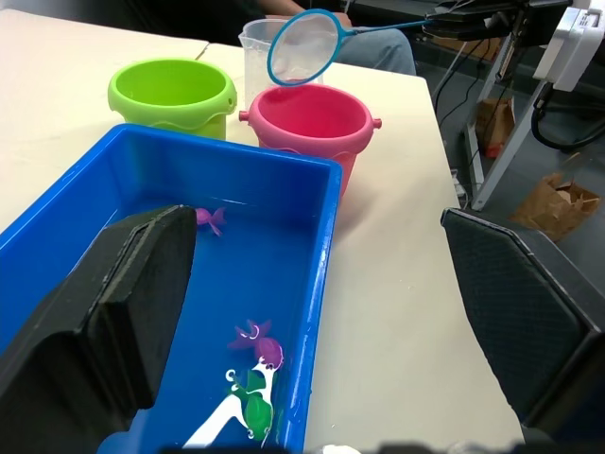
Seen from the camera, the surface at x=356, y=368 lies at a depth of 0.268 meters.
The surface at x=209, y=102 lies at roughly 0.350 meters from the camera.
Measured from the camera, the surface at x=296, y=109 is 0.402 meters away.
Measured point to point, the surface at x=509, y=306 and the surface at x=296, y=109 are 0.362 meters apart.
In camera coordinates, the surface at x=492, y=273 has a depth of 0.077 meters.
The surface at x=15, y=196 is at a depth of 0.340 meters.
The front-to-back separation from the surface at x=509, y=306 back to the surface at x=294, y=74 is 0.314 meters.
